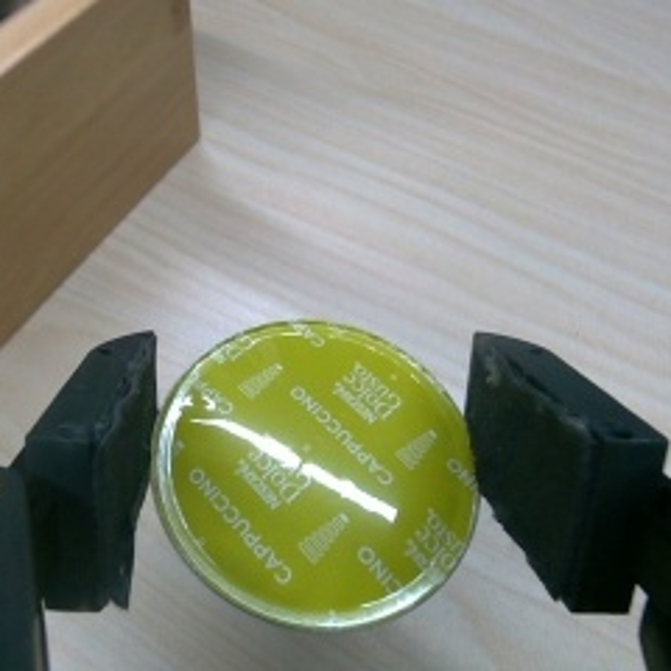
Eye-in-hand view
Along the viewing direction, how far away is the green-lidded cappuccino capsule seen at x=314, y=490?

80 mm

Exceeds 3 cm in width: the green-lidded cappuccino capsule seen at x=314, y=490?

yes

